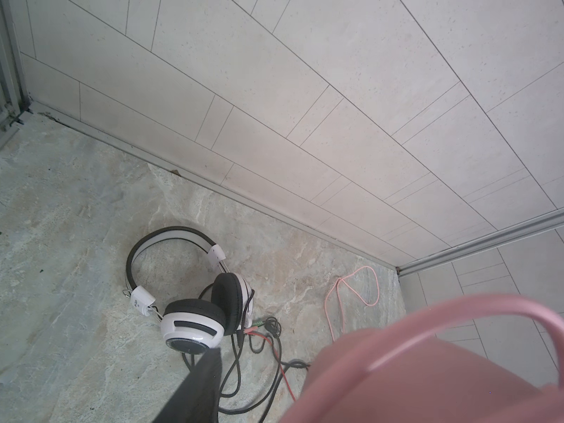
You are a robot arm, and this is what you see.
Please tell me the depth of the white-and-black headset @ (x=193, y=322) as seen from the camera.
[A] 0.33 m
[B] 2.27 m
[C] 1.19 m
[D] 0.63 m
[A]

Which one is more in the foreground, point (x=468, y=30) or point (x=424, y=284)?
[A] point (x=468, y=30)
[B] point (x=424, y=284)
[A]

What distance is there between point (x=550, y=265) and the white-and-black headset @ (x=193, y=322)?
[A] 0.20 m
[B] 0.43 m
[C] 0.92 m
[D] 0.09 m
[C]

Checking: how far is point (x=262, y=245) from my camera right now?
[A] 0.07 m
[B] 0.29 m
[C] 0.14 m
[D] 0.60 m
[D]

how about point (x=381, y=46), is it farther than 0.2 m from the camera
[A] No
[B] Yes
[B]

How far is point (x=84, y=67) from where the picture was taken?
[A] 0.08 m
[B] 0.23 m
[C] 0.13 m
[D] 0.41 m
[D]

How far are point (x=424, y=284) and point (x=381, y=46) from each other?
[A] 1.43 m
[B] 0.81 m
[B]

